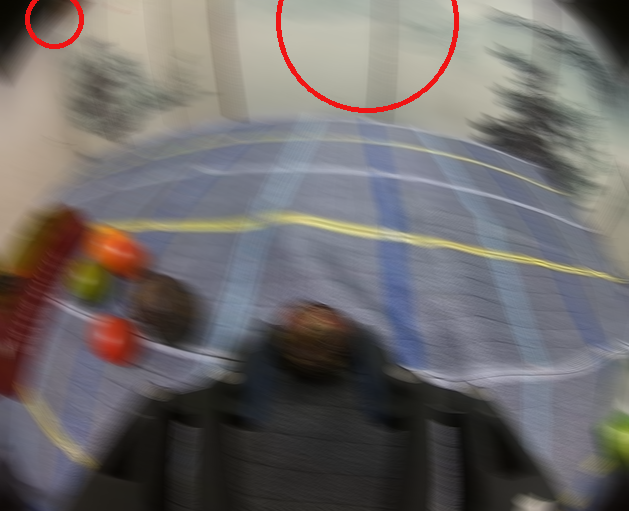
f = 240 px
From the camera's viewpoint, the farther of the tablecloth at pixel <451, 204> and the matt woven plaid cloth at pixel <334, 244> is the tablecloth.
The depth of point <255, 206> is 21.0 cm.
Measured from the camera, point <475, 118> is 49.4 cm away.
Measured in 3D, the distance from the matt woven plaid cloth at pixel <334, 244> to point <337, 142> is 21.3 cm.
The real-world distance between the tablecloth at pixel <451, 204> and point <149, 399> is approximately 26.9 cm.
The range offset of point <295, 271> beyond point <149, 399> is 10.2 cm.
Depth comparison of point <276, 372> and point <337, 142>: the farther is point <337, 142>.
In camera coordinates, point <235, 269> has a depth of 16.3 cm.
